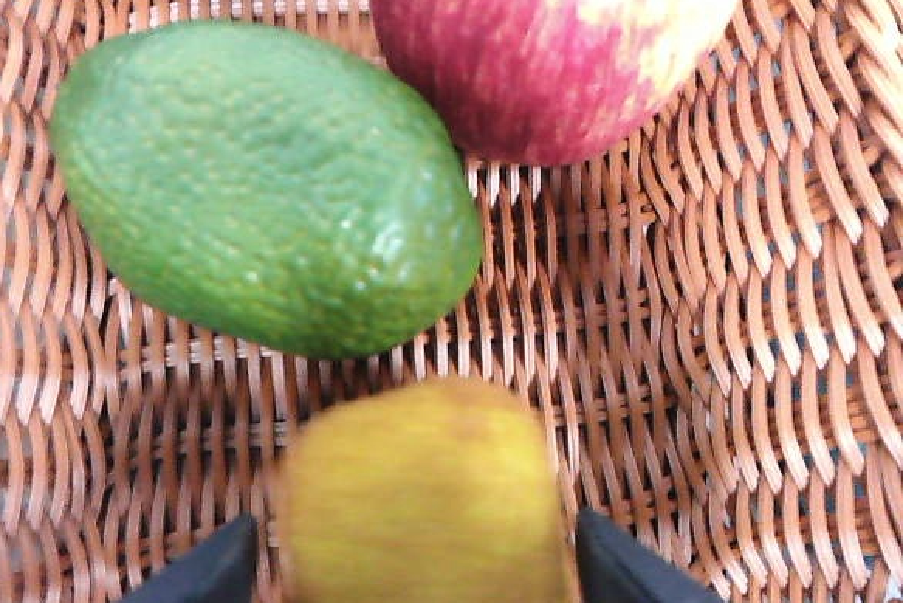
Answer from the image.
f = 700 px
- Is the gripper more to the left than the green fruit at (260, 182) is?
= No.
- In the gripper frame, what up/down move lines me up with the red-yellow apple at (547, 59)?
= Up by 7.7 cm.
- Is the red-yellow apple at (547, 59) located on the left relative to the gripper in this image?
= No.
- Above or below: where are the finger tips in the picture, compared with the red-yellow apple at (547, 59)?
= Below.
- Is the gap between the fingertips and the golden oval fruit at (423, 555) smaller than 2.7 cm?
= Yes.
